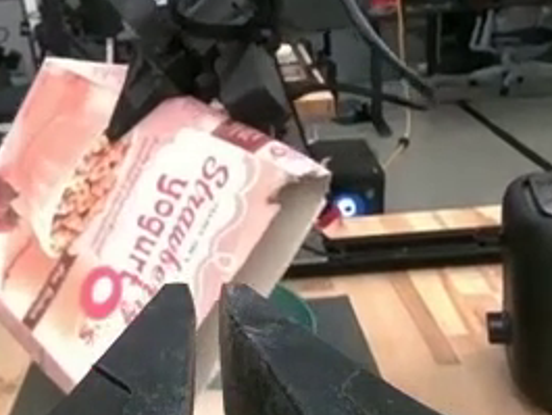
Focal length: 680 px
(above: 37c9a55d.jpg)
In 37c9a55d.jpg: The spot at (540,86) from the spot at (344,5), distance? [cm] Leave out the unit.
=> 458.3
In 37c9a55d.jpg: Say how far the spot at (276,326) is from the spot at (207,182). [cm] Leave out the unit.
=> 36.5
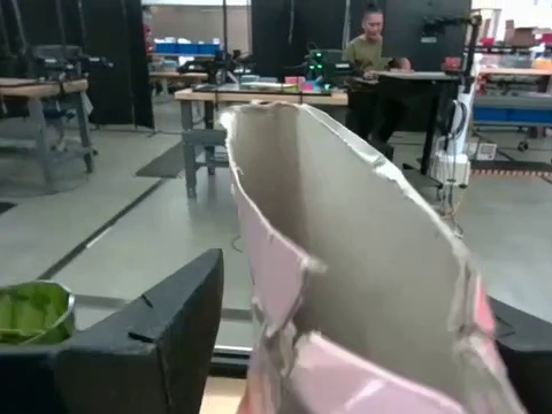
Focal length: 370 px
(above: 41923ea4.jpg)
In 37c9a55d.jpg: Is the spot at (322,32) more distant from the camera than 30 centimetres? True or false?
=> True
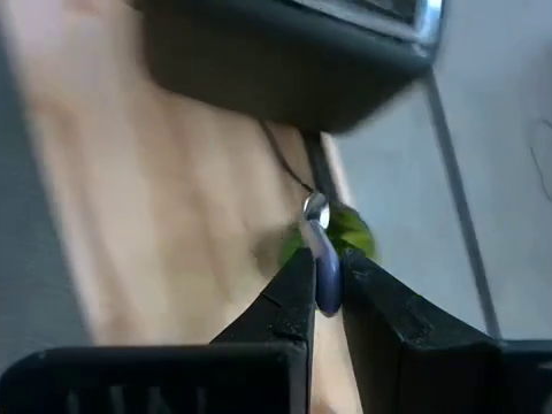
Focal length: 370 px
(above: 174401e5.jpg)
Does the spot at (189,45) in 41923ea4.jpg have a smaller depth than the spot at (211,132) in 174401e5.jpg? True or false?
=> False
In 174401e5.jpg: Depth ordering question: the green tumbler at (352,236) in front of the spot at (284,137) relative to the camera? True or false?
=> True
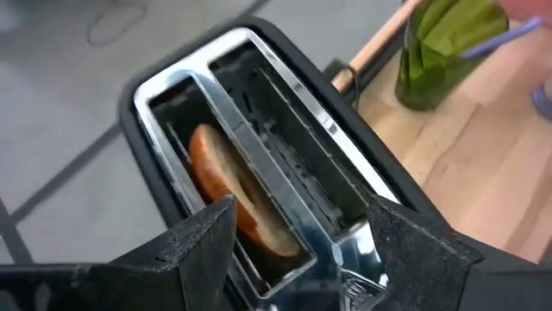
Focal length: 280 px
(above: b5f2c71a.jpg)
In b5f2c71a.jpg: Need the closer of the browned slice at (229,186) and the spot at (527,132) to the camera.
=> browned slice at (229,186)
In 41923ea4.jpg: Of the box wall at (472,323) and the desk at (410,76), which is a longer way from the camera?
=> desk
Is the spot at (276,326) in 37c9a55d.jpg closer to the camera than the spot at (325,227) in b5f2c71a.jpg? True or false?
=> True
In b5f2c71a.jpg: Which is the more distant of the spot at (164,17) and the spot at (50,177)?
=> spot at (164,17)
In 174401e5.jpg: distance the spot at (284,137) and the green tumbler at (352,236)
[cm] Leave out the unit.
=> 16.2
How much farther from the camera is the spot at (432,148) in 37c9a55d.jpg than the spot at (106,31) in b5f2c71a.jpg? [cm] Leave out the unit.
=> 207.7
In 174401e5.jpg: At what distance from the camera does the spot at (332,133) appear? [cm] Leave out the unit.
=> 42.2
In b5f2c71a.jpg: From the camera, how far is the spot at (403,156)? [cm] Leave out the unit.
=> 33.7
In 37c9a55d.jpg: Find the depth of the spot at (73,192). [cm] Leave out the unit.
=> 51.4
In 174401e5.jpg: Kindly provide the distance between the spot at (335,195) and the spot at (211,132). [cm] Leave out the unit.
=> 15.8
